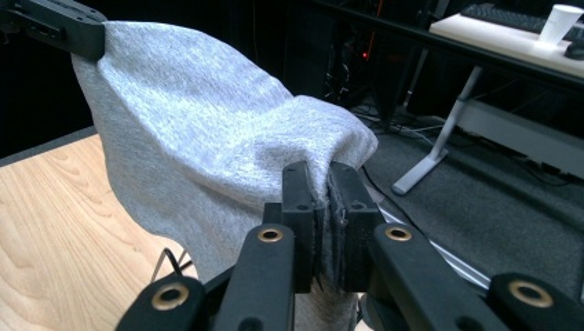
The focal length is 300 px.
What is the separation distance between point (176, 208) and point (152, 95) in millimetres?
69

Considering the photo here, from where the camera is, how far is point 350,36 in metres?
1.741

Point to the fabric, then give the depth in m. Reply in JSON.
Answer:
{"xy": [207, 138], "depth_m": 0.163}

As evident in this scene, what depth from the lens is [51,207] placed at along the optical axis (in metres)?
0.416

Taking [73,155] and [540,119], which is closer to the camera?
[73,155]

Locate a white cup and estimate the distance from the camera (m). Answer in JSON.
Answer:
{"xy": [558, 24], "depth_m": 0.879}

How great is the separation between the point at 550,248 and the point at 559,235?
119mm

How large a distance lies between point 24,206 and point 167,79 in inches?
15.38

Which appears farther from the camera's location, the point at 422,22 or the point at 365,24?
the point at 422,22

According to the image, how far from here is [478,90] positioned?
1.420m

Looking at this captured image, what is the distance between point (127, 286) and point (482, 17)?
50.78 inches

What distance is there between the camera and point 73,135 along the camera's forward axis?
60.71 inches

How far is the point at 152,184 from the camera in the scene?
18.1 cm

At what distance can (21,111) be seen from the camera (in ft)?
4.346

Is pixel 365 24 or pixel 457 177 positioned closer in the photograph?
pixel 365 24

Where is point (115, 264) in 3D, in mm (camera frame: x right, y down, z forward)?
(-216, 121, 364)

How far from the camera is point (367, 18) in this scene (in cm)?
95.4

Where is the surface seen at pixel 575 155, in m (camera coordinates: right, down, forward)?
(1.153, -0.041, 1.210)

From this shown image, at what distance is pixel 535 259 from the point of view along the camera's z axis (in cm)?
119.9
